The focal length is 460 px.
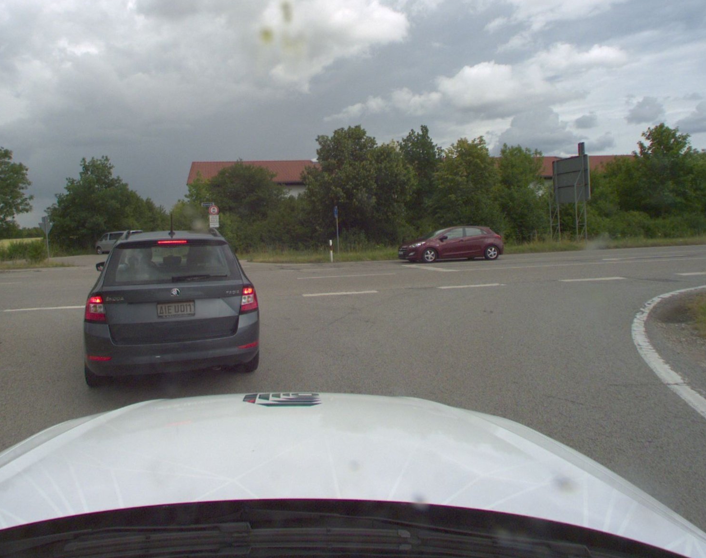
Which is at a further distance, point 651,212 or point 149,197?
point 149,197

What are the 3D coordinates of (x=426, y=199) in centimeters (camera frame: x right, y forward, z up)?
(548, 3698, 614)

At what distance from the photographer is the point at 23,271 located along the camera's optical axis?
20575 millimetres

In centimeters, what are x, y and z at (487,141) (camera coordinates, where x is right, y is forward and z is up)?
(897, 3279, 938)

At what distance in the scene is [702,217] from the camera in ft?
120

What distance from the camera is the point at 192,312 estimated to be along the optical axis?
3.85 meters

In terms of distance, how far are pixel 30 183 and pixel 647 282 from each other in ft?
103

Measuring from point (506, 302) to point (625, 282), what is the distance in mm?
3806

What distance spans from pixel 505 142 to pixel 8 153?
3785 centimetres

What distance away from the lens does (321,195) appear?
102 ft

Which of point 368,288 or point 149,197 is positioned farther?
point 149,197

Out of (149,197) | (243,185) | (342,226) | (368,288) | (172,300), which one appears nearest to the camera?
(172,300)

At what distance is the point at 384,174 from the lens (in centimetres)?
2975

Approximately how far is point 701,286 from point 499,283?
3.57 meters

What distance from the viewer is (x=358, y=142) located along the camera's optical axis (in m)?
30.9

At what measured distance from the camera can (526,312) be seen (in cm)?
792

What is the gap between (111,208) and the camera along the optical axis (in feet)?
134

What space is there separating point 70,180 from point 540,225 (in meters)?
40.0

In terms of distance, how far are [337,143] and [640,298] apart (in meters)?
23.2

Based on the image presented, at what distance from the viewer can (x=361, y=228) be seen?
35849mm

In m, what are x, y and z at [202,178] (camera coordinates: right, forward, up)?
(-13.14, 38.37, 8.54)

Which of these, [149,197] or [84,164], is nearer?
[84,164]

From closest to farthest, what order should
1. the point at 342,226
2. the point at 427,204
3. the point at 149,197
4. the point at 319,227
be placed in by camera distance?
the point at 319,227 < the point at 342,226 < the point at 427,204 < the point at 149,197
